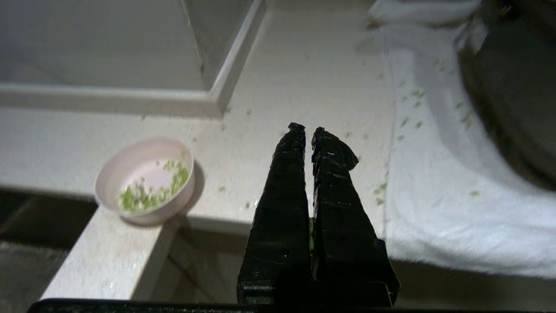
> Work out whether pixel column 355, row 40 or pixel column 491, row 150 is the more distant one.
pixel column 355, row 40
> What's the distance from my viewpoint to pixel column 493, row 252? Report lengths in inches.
11.5 in
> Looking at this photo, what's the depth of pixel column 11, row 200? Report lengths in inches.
16.4 in
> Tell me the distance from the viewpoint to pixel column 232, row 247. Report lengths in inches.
16.0 in
